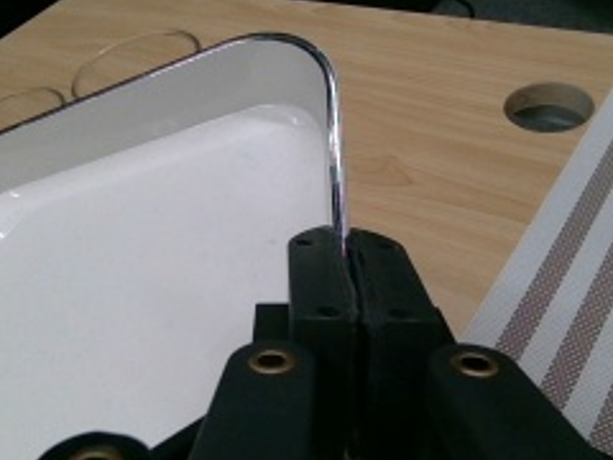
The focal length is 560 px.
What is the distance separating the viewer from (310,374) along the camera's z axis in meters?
0.068

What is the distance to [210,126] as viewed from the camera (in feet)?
0.699

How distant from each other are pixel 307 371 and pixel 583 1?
1794mm

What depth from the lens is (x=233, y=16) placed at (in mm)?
509

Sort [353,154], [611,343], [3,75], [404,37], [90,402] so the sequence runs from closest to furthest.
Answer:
1. [90,402]
2. [611,343]
3. [353,154]
4. [404,37]
5. [3,75]

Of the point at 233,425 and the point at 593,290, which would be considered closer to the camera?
the point at 233,425

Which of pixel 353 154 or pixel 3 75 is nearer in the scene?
pixel 353 154

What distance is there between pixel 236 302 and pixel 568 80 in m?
0.281

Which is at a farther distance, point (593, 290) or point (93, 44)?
point (93, 44)

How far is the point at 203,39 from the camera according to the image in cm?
49.1

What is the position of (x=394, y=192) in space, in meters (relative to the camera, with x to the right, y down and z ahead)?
(0.049, -0.020, 0.313)

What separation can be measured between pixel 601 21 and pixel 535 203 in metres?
1.451

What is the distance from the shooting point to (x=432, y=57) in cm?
39.7

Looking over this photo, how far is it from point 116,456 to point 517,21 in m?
1.722

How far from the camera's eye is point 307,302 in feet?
0.269

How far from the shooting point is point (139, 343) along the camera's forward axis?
172 millimetres

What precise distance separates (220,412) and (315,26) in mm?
444

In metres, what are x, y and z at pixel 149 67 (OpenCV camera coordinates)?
(-0.092, -0.095, 0.328)

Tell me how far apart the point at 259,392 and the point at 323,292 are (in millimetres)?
23

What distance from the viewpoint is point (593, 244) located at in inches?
10.32

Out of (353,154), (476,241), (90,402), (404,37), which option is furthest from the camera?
(404,37)

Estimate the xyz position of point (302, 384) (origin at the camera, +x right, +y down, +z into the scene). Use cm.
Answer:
(0.0, 1.9, 6.7)

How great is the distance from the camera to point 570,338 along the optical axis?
0.232 metres
